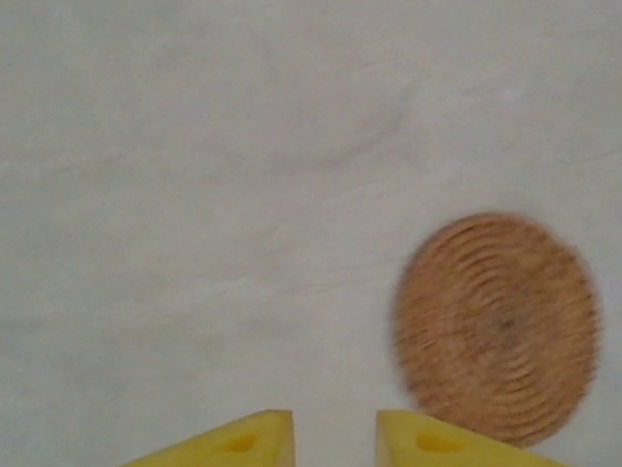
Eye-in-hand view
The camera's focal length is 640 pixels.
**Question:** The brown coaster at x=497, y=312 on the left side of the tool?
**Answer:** No.

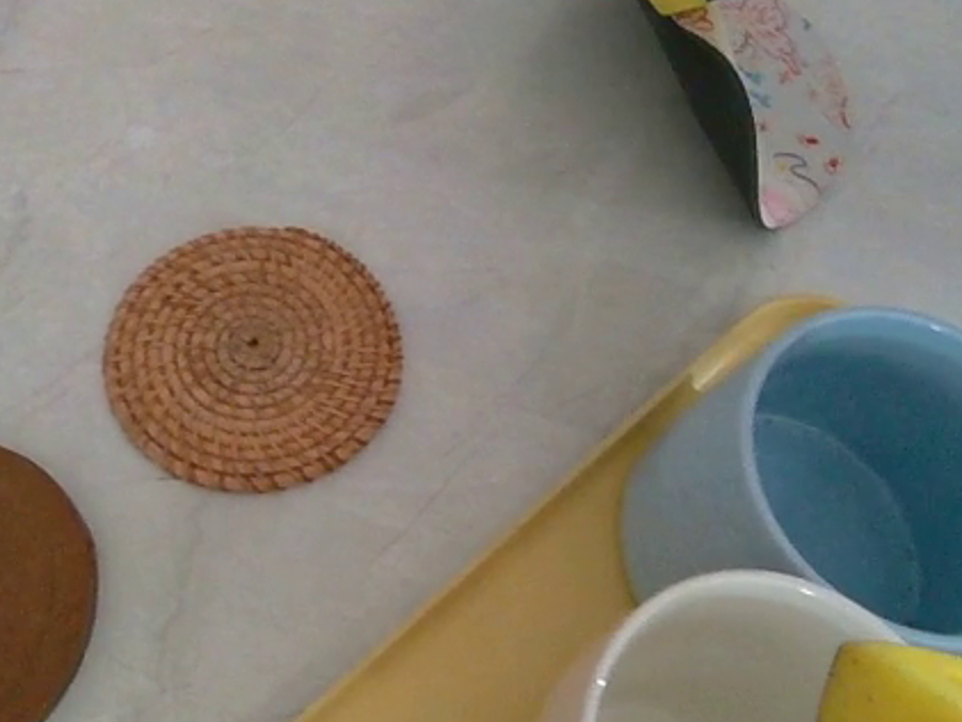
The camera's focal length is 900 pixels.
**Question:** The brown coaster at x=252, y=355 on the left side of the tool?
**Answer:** Yes.

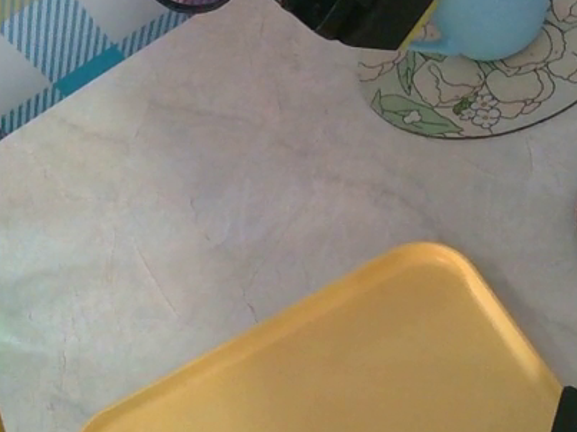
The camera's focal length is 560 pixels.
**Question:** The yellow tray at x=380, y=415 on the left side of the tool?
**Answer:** No.

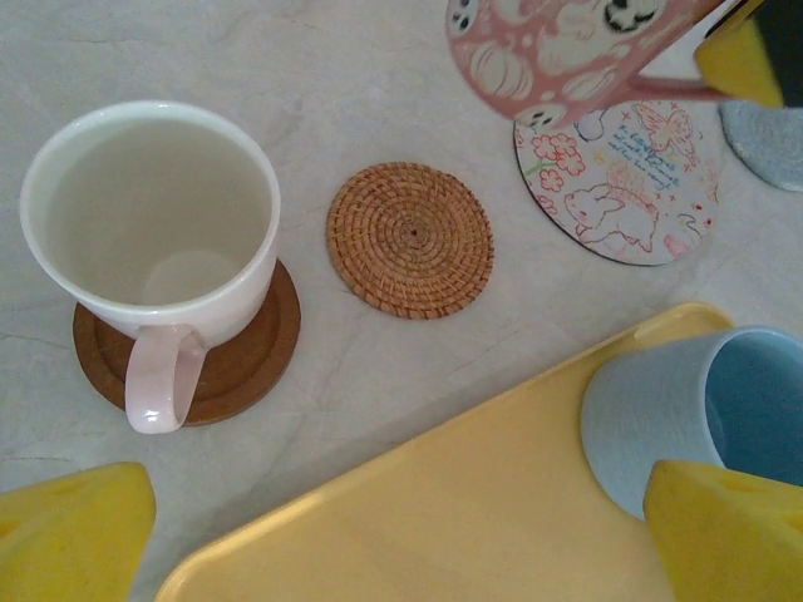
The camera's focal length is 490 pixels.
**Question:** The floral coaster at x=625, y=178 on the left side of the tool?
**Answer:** No.

